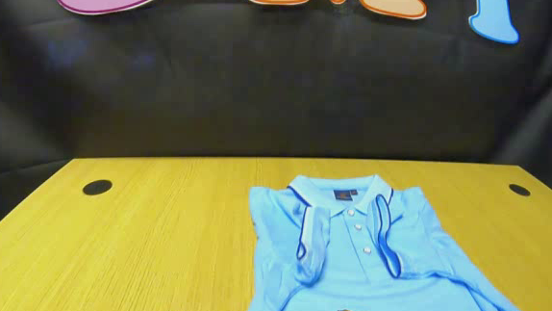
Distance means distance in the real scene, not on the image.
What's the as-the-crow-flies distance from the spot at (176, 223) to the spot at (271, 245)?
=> My estimate is 13.0 centimeters.
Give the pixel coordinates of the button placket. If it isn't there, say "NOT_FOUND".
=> (358, 225)
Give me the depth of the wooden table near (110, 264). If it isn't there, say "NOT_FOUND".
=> About 28.0 centimeters from the camera.
